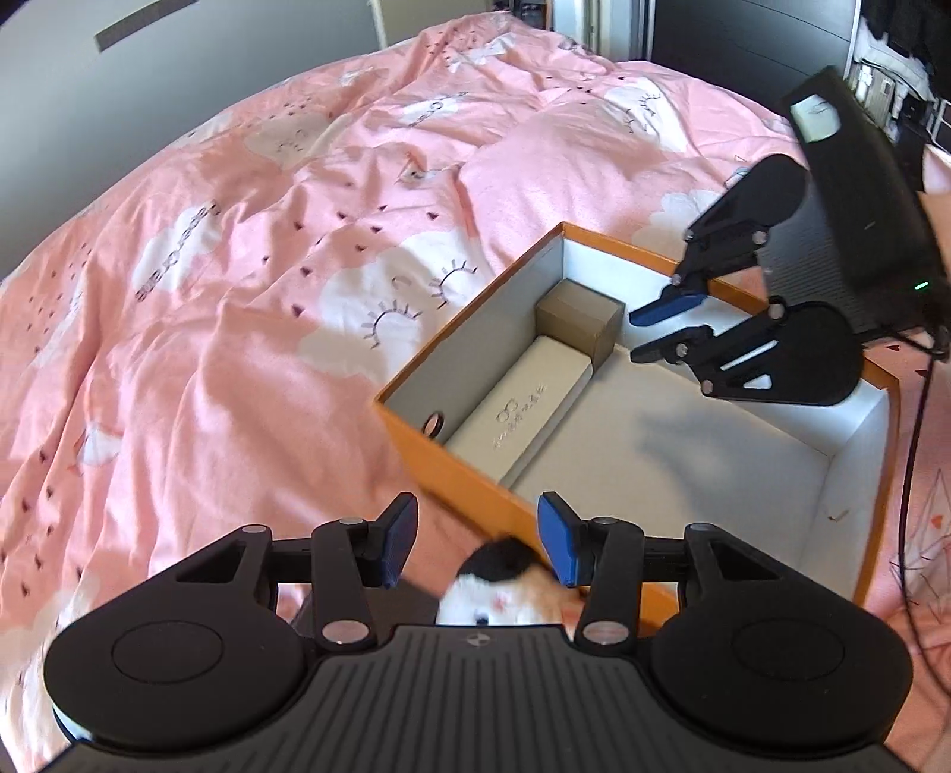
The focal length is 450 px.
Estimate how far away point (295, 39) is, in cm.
130.8
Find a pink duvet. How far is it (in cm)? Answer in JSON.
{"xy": [200, 342], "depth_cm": 38.0}
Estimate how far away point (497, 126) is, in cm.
63.3
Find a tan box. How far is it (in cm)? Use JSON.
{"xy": [572, 315], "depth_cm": 34.9}
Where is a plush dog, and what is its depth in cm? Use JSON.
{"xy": [503, 583], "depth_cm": 23.7}
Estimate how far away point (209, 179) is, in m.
0.517
